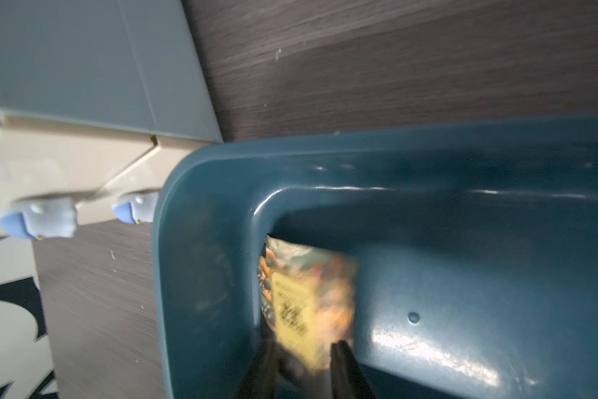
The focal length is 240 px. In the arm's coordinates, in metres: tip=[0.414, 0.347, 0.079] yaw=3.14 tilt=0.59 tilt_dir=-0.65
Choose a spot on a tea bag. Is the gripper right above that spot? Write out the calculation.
Tea bag: pixel (311, 294)
Going straight down, the gripper lands at: (334, 322)
Offset right in the picture ≈ -0.010 m
Offset up in the picture ≈ 0.012 m
Picture right, in the arm's axes = (cos(yaw), sin(yaw)) = (cos(3.14), sin(3.14)) = (-1.000, 0.002)
Picture up, in the arm's axes = (-sin(yaw), cos(yaw)) = (-0.002, -1.000)
Move = offset right * picture right + offset up * picture up = -0.010 * (-1.000, 0.002) + 0.012 * (-0.002, -1.000) = (0.010, -0.012) m
Goal = tip + move = (0.414, 0.347) + (0.010, -0.012) = (0.424, 0.335) m
Distance to move = sqrt(0.010^2 + (-0.012)^2) = 0.016 m
Lined up (within 0.02 m)? 0.016 < 0.02, so yes
